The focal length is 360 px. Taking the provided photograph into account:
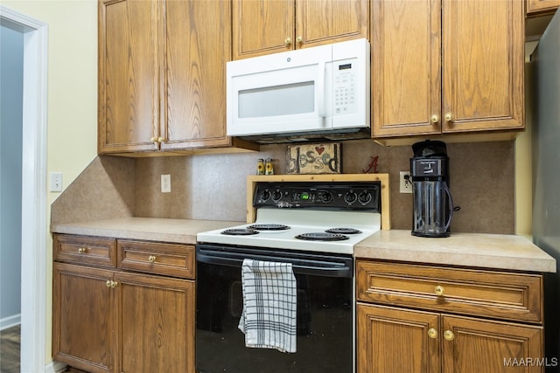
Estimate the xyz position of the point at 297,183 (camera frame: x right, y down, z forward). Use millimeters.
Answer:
(104, -20, 2053)

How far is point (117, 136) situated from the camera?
2.30m

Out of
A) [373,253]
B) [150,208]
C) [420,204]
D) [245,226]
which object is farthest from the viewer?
[150,208]

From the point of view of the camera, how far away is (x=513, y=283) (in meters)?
1.15

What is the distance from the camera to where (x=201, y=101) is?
202cm

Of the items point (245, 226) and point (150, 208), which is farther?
point (150, 208)

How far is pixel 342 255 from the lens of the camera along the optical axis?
4.53 feet

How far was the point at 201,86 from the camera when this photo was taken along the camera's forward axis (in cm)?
203

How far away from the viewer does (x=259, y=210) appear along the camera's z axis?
216 centimetres

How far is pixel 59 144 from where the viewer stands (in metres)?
2.16

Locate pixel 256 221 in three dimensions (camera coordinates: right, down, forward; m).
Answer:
(-0.14, 0.21, 2.17)

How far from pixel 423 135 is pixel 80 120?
6.76 ft

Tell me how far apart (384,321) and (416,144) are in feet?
2.68

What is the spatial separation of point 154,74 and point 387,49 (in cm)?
137

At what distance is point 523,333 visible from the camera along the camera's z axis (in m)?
1.13

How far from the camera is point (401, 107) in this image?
5.18 ft

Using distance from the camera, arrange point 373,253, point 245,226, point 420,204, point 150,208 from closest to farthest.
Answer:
point 373,253
point 420,204
point 245,226
point 150,208

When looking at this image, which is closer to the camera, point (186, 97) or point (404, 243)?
point (404, 243)

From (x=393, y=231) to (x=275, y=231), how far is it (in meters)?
0.59

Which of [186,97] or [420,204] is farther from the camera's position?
[186,97]

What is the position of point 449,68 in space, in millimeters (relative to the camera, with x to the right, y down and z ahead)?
(710, -496, 1491)

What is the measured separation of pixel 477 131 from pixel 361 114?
18.7 inches

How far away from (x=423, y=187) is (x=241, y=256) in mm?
871
